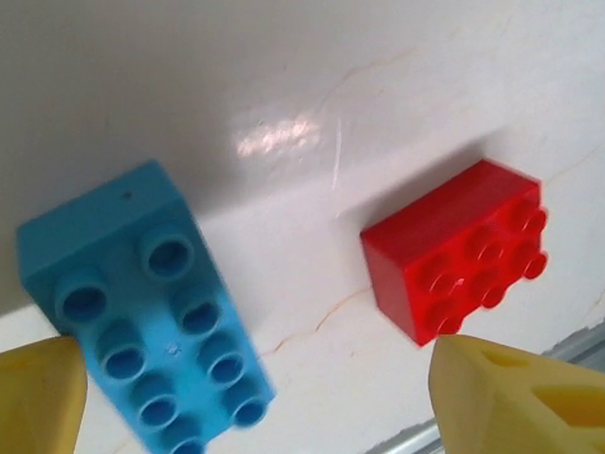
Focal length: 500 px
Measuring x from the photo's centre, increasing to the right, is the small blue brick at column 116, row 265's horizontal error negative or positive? negative
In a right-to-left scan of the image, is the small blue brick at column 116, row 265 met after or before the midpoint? after
